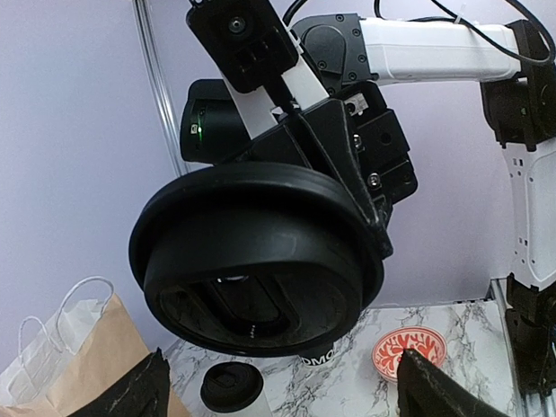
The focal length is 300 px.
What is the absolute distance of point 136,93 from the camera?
0.714 meters

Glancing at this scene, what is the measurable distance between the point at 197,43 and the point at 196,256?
78.6 centimetres

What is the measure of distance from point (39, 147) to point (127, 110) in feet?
0.863

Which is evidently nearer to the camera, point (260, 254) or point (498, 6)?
point (260, 254)

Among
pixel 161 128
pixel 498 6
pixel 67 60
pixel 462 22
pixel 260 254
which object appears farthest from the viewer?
pixel 161 128

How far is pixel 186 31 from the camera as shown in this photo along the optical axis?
691 mm

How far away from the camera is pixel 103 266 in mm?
580

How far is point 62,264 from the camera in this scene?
0.497m

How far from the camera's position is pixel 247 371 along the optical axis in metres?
0.367

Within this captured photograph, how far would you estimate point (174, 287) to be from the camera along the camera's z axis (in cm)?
7.2

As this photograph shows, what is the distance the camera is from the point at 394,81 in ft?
0.764

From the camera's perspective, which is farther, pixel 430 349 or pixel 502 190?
pixel 502 190

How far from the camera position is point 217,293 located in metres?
0.080

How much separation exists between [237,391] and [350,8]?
2.266 feet

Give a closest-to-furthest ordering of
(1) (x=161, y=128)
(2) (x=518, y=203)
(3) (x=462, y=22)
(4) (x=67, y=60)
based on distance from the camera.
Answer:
(3) (x=462, y=22)
(2) (x=518, y=203)
(4) (x=67, y=60)
(1) (x=161, y=128)

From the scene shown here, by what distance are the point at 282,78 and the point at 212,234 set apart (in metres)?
0.098

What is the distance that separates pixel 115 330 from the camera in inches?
12.62

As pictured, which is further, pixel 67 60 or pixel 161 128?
pixel 161 128

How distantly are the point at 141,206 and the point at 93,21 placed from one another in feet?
1.695

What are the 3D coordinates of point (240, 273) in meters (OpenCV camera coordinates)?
(-0.008, 0.014, 0.066)

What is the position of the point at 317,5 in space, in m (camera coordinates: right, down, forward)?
(0.082, -0.426, 0.538)

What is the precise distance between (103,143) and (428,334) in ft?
2.507

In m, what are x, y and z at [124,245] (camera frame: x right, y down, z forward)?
(-0.354, 0.085, 0.635)
